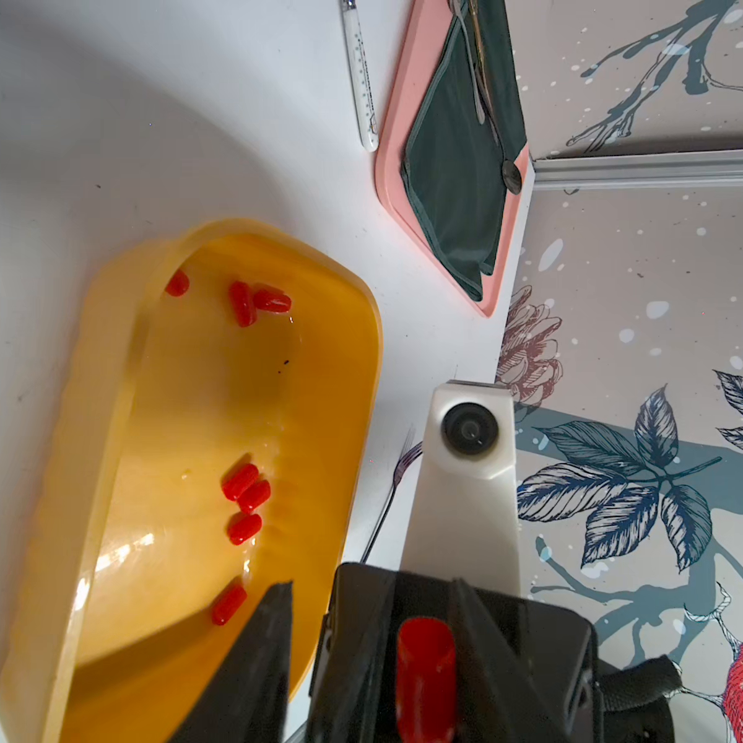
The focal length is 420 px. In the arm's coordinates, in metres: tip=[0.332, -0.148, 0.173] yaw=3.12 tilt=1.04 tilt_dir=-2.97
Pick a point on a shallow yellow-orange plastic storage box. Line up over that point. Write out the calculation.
Shallow yellow-orange plastic storage box: pixel (189, 393)
Spot straight below the gripper: (47, 434)
Error right in the image ≈ 0.066 m
Error up in the image ≈ -0.005 m, ignoring height (the point only appears above the landing spot because of the viewpoint)
Image right, in the arm's axes = (cos(yaw), sin(yaw)) = (cos(3.12), sin(3.12)) = (-1.000, 0.022)
Image up, in the arm's axes = (-sin(yaw), cos(yaw)) = (-0.022, -1.000)
Move = error right × image right + error up × image up = 0.066 × (-1.000, 0.022) + (-0.005) × (-0.022, -1.000) = (-0.066, 0.006) m
Target = tip + move = (0.332, -0.148) + (-0.066, 0.006) = (0.266, -0.142) m
Length of the move = √((-0.066)² + 0.006²) = 0.066 m
Already lined up (within 0.02 m)? 0.066 ≥ 0.02, so no
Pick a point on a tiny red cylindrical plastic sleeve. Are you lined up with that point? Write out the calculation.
Tiny red cylindrical plastic sleeve: pixel (247, 524)
Spot straight below the gripper: (47, 434)
Error right in the image ≈ 0.091 m
Error up in the image ≈ -0.098 m
Image right, in the arm's axes = (cos(yaw), sin(yaw)) = (cos(3.12), sin(3.12)) = (-1.000, 0.022)
Image up, in the arm's axes = (-sin(yaw), cos(yaw)) = (-0.022, -1.000)
Move = error right × image right + error up × image up = 0.091 × (-1.000, 0.022) + (-0.098) × (-0.022, -1.000) = (-0.089, 0.100) m
Target = tip + move = (0.332, -0.148) + (-0.089, 0.100) = (0.243, -0.048) m
Length of the move = √((-0.089)² + 0.100²) = 0.134 m
Lined up (within 0.02 m)? 0.134 ≥ 0.02, so no
